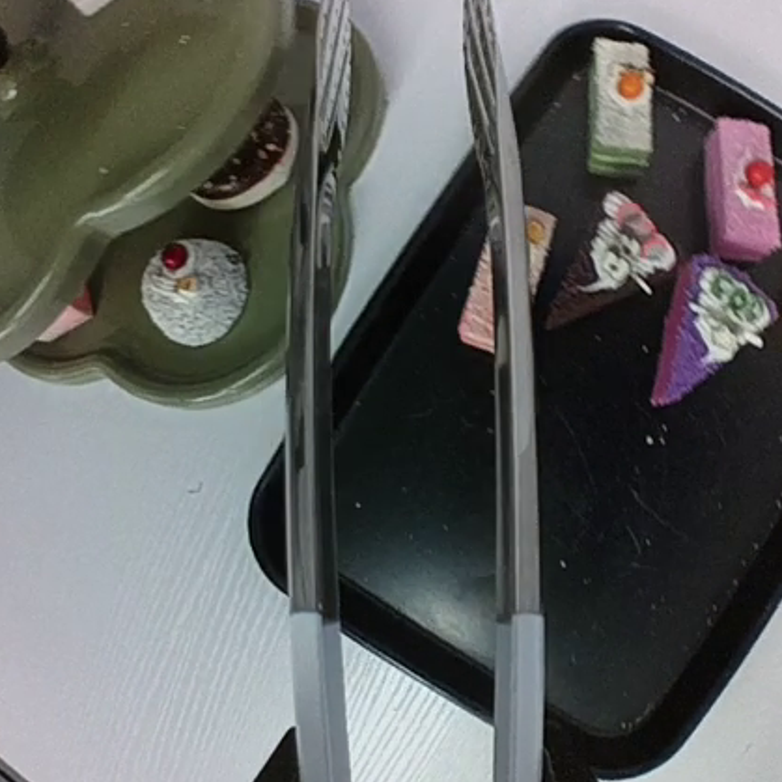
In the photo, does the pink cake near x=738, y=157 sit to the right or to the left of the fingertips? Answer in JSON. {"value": "right"}
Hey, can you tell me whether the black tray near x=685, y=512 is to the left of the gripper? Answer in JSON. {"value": false}
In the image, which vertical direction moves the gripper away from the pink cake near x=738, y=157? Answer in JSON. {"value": "down"}
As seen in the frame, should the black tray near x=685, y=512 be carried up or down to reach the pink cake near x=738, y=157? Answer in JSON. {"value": "up"}
